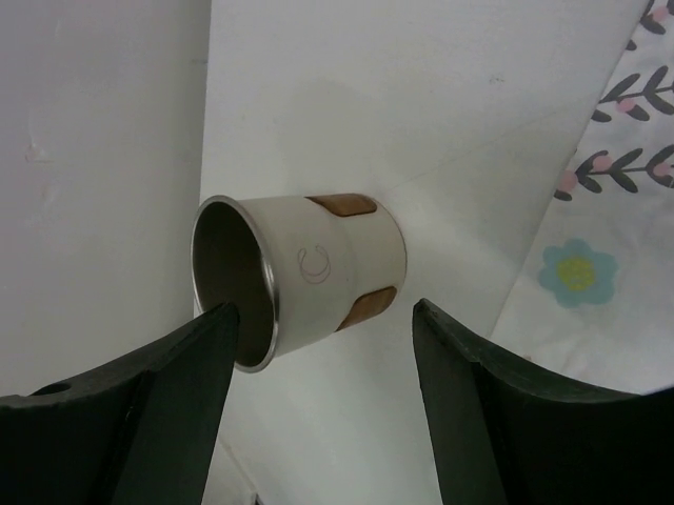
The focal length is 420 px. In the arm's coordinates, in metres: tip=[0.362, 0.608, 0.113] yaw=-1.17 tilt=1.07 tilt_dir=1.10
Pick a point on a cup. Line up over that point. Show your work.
Cup: at (308, 267)
Where the gripper would land: (444, 281)
Offset right in the image ≈ -0.016 m
Offset up in the image ≈ 0.013 m
Image right, in the arm's axes = (cos(yaw), sin(yaw)) = (cos(-1.17), sin(-1.17)) = (0.390, -0.921)
Image up, in the arm's axes = (-sin(yaw), cos(yaw)) = (0.921, 0.390)
Move = offset right × image right + offset up × image up = -0.016 × (0.390, -0.921) + 0.013 × (0.921, 0.390) = (0.006, 0.020) m
New position = tip + move = (0.362, 0.608) + (0.006, 0.020) = (0.368, 0.628) m
Distance to move = √(0.006² + 0.020²) = 0.021 m
Already lined up (within 0.02 m)? 0.021 ≥ 0.02, so no
